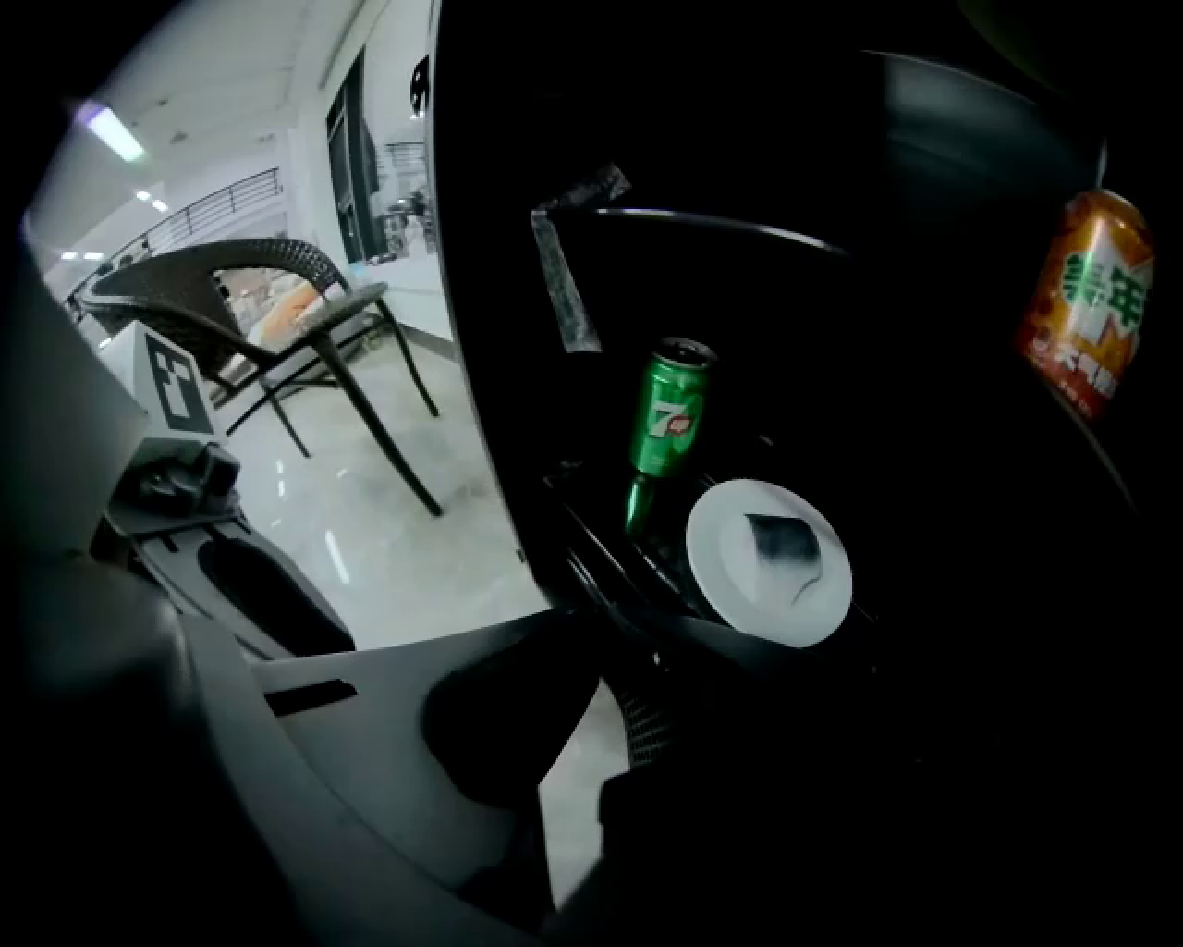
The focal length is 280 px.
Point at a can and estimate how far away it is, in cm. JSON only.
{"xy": [675, 383], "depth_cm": 18.3}
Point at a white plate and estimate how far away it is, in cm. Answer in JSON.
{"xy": [790, 609], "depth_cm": 16.7}
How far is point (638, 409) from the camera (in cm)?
22.0
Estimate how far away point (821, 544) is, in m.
0.197
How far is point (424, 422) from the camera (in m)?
0.712
